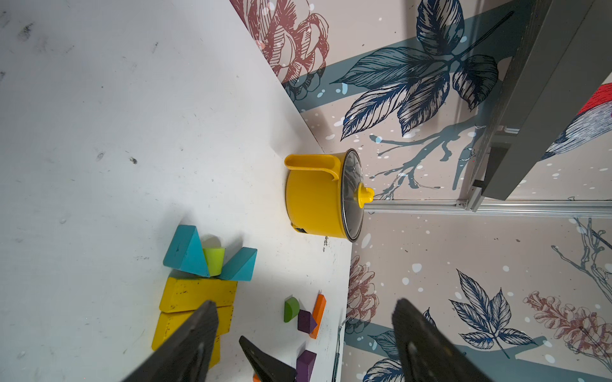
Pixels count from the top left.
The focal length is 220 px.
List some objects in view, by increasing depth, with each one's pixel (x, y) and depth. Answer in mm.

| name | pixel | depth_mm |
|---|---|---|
| blue triangular block | [185, 253] | 213 |
| yellow block | [179, 295] | 219 |
| green block | [214, 257] | 258 |
| blue triangular block | [240, 267] | 279 |
| yellow pot | [326, 195] | 376 |
| green block | [292, 307] | 420 |
| purple block | [306, 323] | 456 |
| orange block | [319, 308] | 539 |

